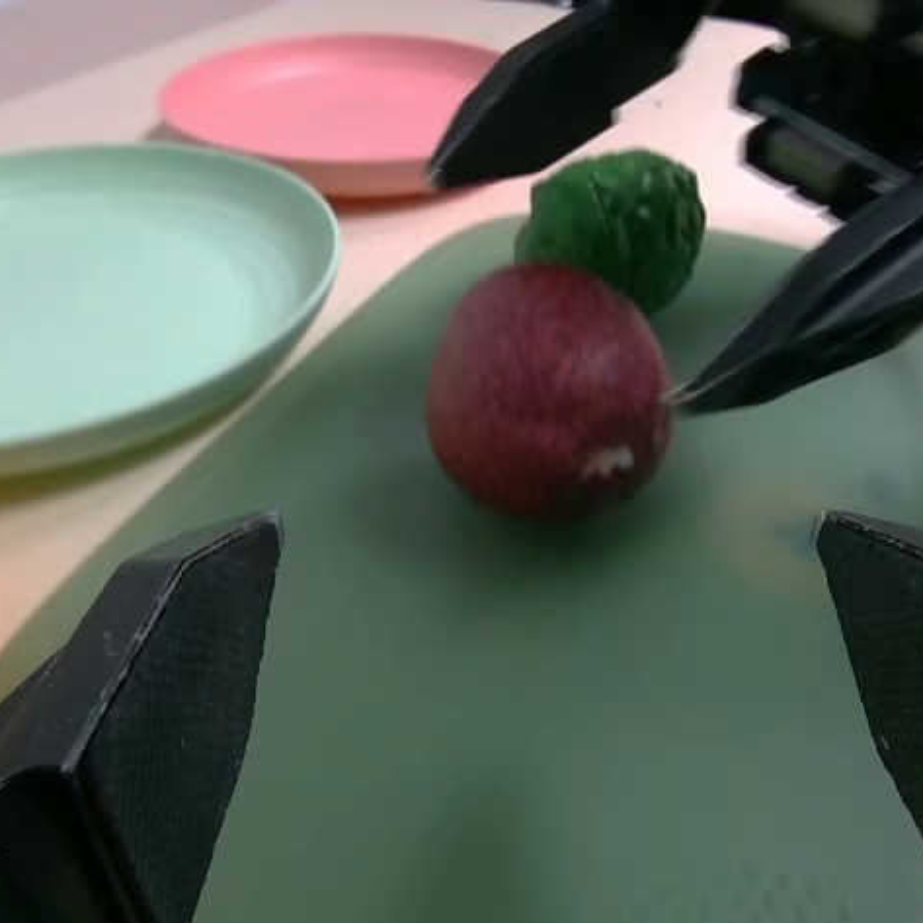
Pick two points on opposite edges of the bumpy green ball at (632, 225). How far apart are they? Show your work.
Real size: about 5.5 cm
Opposite edges: (537, 185), (696, 253)
Size in the image = sqrt((696 - 537)^2 + (253 - 185)^2) = 173 px
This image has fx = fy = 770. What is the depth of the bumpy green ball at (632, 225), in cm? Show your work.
Depth = focal length * real size / size in the image = 770 * 5.5 / 173 = 24.5 cm
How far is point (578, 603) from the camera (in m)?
0.181
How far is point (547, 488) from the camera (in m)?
0.174
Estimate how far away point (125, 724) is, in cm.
6.3
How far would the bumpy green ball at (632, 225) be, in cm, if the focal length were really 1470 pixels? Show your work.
Depth = focal length * real size / size in the image = 1470 * 5.5 / 173 = 46.7 cm
